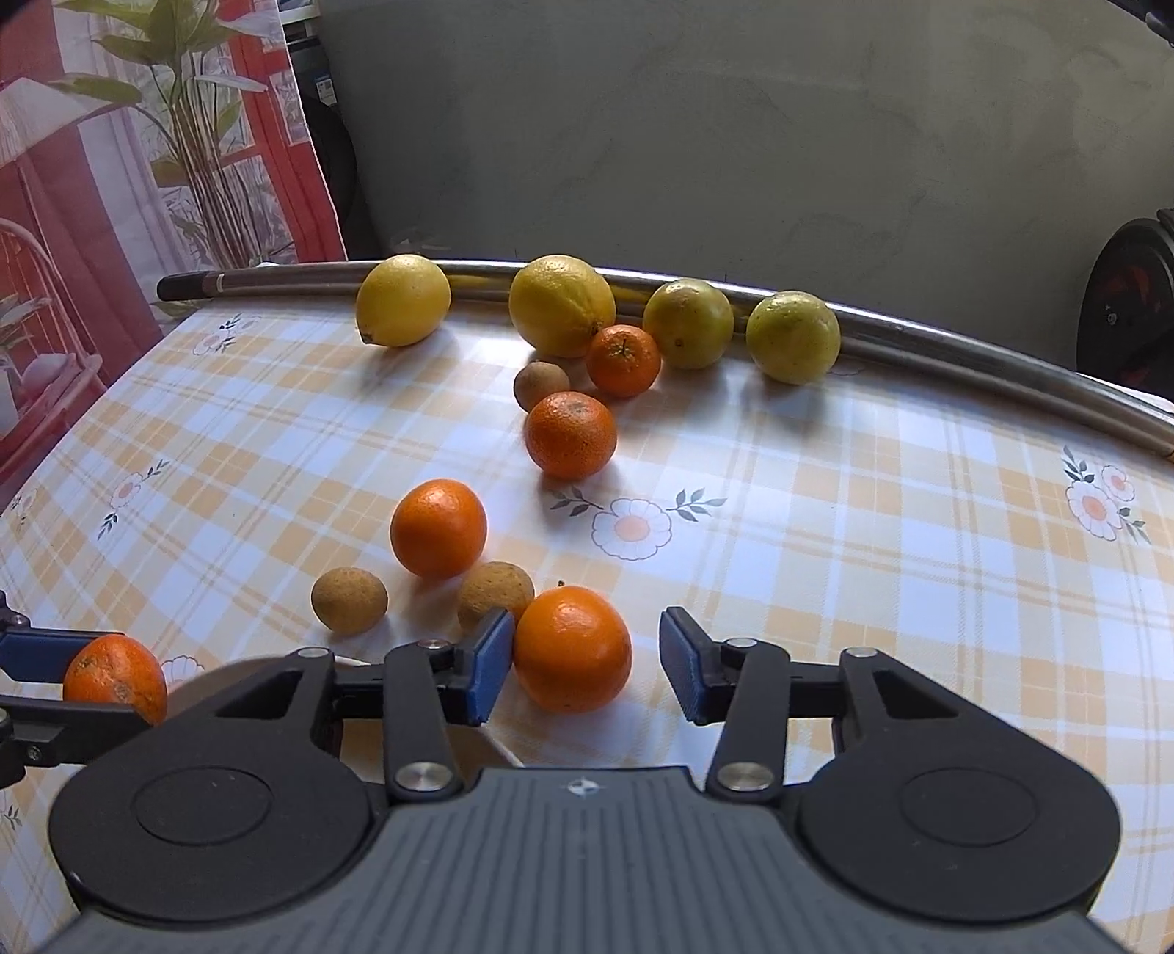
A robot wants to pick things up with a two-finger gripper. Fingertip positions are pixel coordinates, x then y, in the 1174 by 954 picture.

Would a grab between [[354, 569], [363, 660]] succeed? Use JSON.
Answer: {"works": true}

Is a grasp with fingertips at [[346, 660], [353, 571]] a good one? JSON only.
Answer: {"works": true}

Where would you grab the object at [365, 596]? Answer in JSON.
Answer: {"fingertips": [[356, 664], [362, 564]]}

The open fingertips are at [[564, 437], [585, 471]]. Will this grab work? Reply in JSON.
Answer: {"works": false, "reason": "too_narrow"}

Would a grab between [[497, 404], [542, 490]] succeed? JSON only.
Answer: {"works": false, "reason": "slips"}

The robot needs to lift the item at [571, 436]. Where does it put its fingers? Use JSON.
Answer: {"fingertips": [[508, 472], [638, 435]]}

